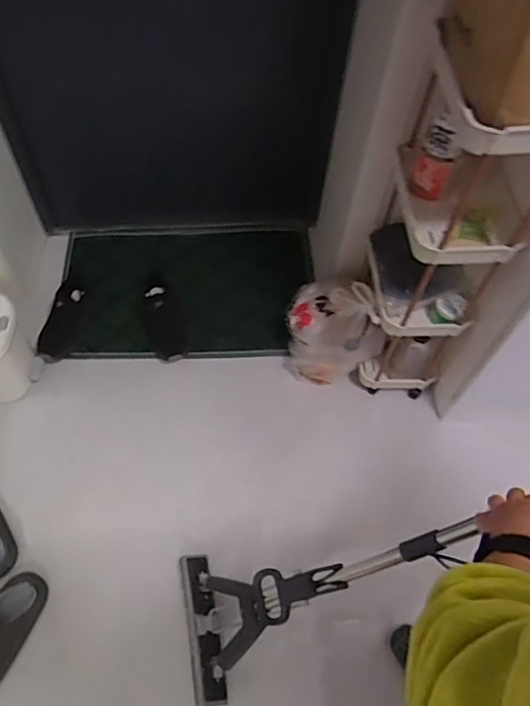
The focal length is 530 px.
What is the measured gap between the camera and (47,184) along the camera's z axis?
1532mm

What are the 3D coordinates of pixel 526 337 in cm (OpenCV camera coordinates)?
(52.8, -3.1, 119.9)

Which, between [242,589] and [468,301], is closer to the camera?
[242,589]

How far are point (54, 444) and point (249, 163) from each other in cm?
99.4

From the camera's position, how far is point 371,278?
4.308 ft

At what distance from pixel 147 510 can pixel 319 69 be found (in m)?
1.208

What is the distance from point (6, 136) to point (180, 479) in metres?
1.073

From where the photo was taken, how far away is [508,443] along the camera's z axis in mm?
1383

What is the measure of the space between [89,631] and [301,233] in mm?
1313

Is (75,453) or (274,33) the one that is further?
(75,453)

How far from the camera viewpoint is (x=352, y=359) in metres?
1.301

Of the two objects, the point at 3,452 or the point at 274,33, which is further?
the point at 3,452

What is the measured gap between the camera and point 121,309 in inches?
57.07

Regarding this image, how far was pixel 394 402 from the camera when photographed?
142.0 cm

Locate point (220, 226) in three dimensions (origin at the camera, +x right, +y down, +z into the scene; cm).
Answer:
(-15.7, -42.1, 176.6)

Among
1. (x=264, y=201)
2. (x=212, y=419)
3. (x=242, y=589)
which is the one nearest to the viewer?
(x=242, y=589)

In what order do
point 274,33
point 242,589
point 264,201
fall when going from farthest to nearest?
point 264,201 > point 274,33 > point 242,589

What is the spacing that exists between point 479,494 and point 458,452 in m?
0.123

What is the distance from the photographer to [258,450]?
1524mm

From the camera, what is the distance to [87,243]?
1683 mm

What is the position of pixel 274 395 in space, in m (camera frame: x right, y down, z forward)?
(0.017, 0.116, 1.470)

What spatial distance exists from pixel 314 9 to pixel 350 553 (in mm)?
1321

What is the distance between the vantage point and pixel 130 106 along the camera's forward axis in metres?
1.349
